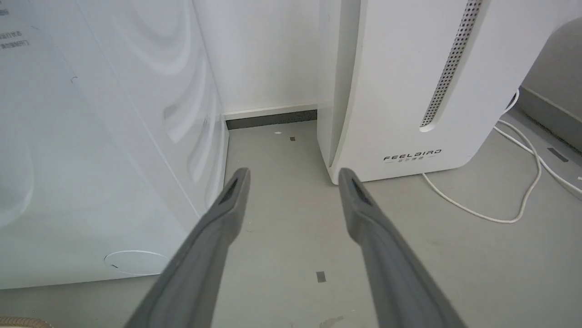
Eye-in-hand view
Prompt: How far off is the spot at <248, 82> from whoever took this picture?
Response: About 72.7 centimeters

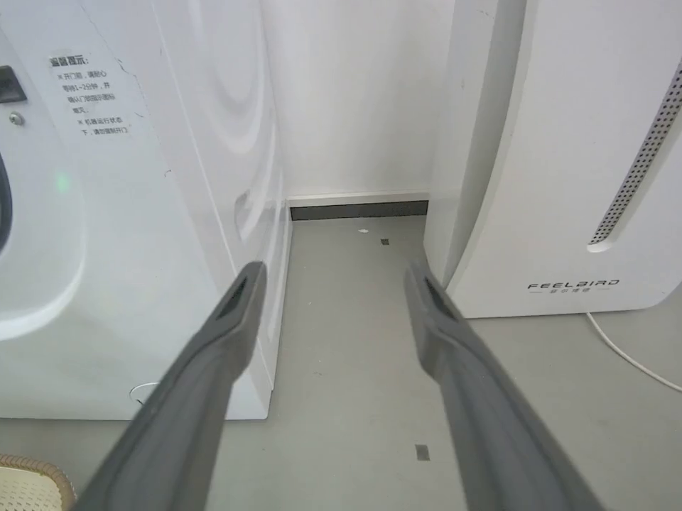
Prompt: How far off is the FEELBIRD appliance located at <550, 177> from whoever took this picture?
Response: About 41.3 centimeters

